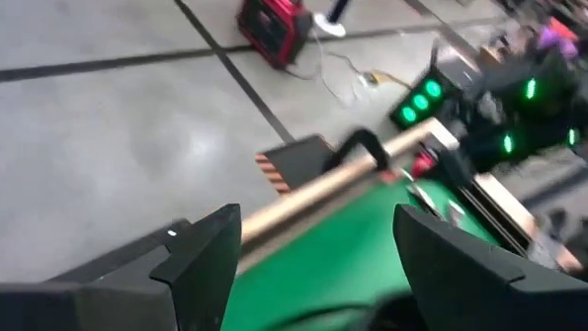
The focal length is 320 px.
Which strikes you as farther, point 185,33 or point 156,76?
point 185,33

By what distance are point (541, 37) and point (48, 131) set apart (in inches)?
90.35

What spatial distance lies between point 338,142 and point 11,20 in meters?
1.82

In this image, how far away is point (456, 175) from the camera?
401 mm

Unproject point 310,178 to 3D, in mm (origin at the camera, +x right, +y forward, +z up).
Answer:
(86, 1664, -66)

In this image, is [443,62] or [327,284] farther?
[443,62]

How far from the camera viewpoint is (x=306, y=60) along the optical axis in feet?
8.02

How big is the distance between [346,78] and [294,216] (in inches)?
88.17

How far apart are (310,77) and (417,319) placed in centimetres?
214.7

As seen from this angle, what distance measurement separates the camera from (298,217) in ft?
1.49

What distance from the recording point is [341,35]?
292.6cm

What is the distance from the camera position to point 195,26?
2134mm

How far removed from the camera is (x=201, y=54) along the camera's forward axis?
1.99 meters

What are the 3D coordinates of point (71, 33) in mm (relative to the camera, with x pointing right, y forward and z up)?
(-1173, 1664, 698)

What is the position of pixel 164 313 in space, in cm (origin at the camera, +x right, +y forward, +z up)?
(-2.2, 5.4, -2.5)

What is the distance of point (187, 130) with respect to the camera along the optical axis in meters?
1.58

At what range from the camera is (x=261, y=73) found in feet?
6.94

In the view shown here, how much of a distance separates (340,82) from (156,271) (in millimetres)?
2496

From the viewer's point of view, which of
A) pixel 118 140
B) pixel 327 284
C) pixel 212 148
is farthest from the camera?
pixel 212 148

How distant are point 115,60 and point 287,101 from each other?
3.232 ft

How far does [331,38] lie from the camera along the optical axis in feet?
9.33

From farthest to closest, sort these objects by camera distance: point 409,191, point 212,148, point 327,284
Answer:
1. point 212,148
2. point 409,191
3. point 327,284

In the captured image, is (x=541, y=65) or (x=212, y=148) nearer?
(x=541, y=65)
